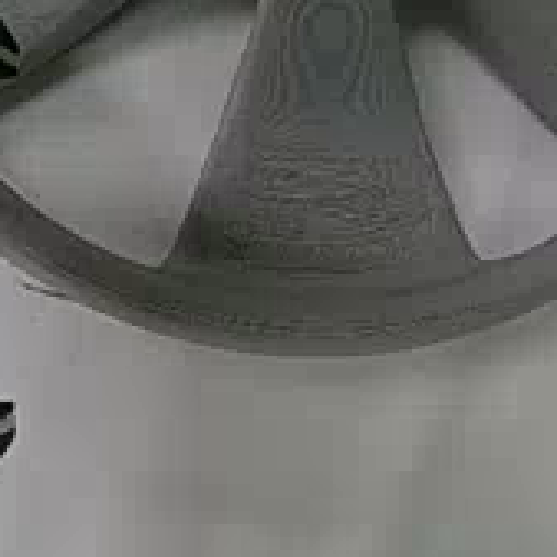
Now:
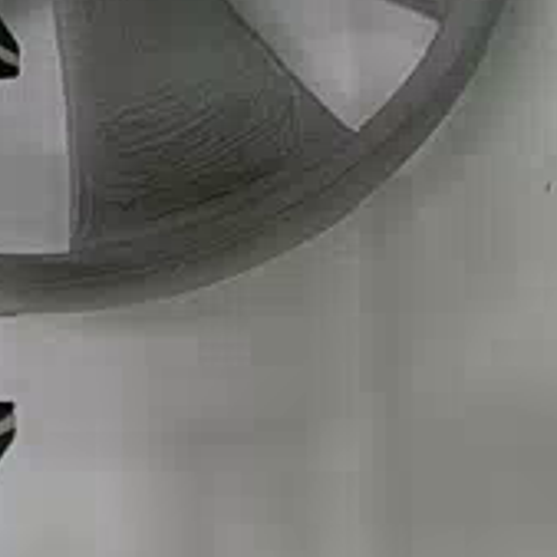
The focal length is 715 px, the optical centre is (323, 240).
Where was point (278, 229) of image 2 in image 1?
[378, 335]
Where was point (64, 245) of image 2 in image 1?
[157, 259]
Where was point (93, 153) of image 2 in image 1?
[228, 183]
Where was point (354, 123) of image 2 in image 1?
[485, 254]
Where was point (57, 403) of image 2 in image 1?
[93, 402]
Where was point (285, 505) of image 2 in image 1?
out of view
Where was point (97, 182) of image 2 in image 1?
[219, 212]
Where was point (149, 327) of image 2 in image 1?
[209, 366]
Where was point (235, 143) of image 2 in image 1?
[365, 227]
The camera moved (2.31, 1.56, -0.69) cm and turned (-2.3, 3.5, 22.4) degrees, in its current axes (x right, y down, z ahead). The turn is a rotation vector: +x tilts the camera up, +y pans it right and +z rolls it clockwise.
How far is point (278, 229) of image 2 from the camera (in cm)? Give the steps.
Match in image 1: (378, 335)
Lens distortion: small
Corrected for the turn = (378, 335) rotated by (2.3, -3.5, -22.4) degrees = (361, 287)
Parallax in x = 361 - 278 = 83 px
Pixels from centre = 361 - 323 = 38 px
Depth = (focal length * move right - pixels from centre * move ahead) / parallax = (715 * 2.31 - 38 * (-0.69)) / 83 = (1651.65 - (-26.22)) / 83 = 1677.87 / 83 = 20.2 cm
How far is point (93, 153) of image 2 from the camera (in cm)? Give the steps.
Match in image 1: (228, 183)
Lens distortion: small
Corrected for the turn = (228, 183) rotated by (2.3, -3.5, -22.4) degrees = (163, 204)
Parallax in x = 163 - 93 = 70 px
Pixels from centre = 163 - 323 = -160 px
Depth = (focal length * move right - pixels from centre * move ahead) / parallax = (715 * 2.31 - (-160) * (-0.69)) / 70 = (1651.65 - 110.4) / 70 = 1541.25 / 70 = 22.0 cm
